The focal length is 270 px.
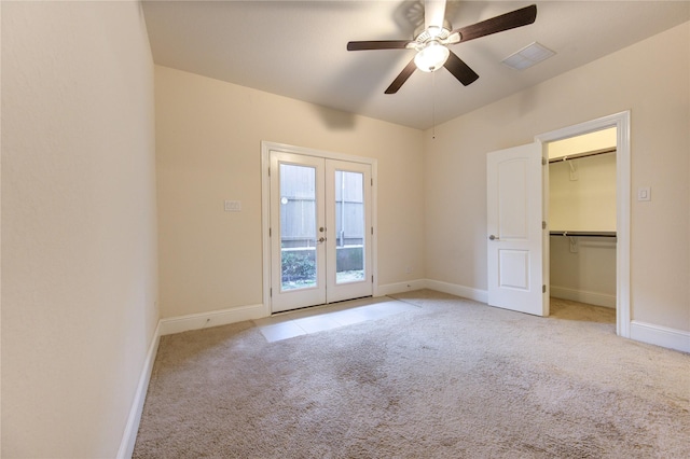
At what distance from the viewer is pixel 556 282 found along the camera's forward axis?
405 centimetres

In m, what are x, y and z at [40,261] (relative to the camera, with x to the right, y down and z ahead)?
(-0.72, 0.07, 0.63)

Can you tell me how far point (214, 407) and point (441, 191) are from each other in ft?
13.3

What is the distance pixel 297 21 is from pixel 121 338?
2.49 m

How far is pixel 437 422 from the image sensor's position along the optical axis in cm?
148

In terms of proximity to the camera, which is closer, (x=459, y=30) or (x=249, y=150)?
(x=459, y=30)

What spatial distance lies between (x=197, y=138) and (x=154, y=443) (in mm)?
2646

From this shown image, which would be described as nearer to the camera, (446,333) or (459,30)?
(459,30)

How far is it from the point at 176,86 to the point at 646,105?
14.9ft

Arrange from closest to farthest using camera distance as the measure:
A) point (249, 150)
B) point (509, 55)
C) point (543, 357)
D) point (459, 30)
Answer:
point (459, 30) < point (543, 357) < point (509, 55) < point (249, 150)

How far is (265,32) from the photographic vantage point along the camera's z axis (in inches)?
90.8

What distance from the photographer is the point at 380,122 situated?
4.22 meters

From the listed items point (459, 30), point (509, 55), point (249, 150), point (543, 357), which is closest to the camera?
point (459, 30)

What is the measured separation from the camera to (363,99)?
11.5 feet

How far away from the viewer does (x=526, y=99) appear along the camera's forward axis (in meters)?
3.29

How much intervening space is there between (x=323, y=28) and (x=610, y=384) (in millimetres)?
3420

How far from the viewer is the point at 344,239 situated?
12.8ft

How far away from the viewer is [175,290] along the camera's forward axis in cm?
279

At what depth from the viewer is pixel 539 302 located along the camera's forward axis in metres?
3.14

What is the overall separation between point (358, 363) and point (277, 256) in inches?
67.3

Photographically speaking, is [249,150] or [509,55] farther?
[249,150]

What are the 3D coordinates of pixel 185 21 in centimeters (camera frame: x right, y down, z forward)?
(-128, -168, 216)

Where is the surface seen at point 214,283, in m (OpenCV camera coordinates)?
(-1.46, 0.61, 2.98)
